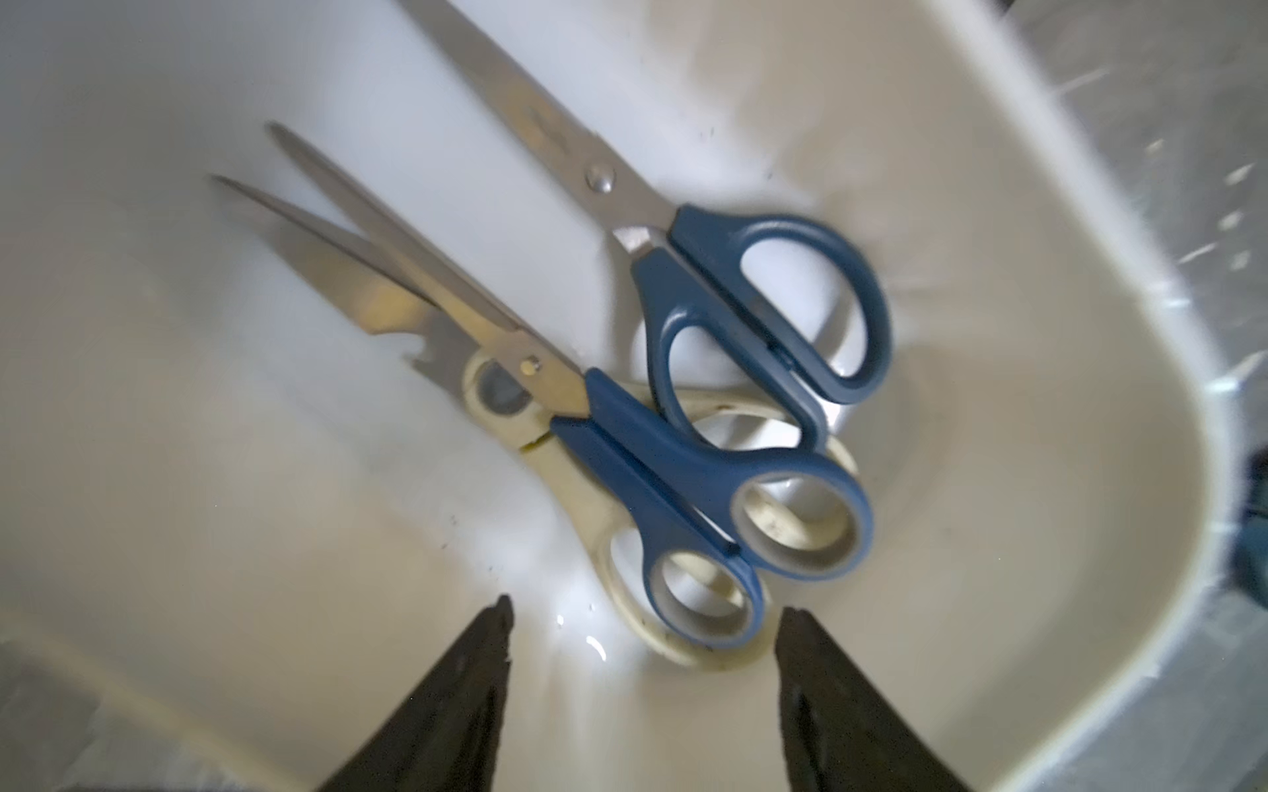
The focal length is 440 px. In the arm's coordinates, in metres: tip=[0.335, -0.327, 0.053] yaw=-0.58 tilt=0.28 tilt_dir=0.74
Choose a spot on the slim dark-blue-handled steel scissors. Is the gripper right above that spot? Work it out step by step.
Slim dark-blue-handled steel scissors: pixel (684, 243)
Spot straight below the gripper: (627, 541)
Gap right in the picture: about 0.016 m
Gap up in the picture: about 0.079 m
Picture right, in the arm's axes = (cos(yaw), sin(yaw)) = (cos(-0.58), sin(-0.58)) = (0.836, -0.548)
Picture up, in the arm's axes = (-sin(yaw), cos(yaw)) = (0.548, 0.836)
Move = gap right * picture right + gap up * picture up = 0.016 * (0.836, -0.548) + 0.079 * (0.548, 0.836) = (0.057, 0.057) m
Target = tip + move = (0.335, -0.327) + (0.057, 0.057) = (0.392, -0.270) m
Distance to move = sqrt(0.057^2 + 0.057^2) = 0.081 m
Lined up (within 0.02 m)? 0.081 >= 0.02, so no
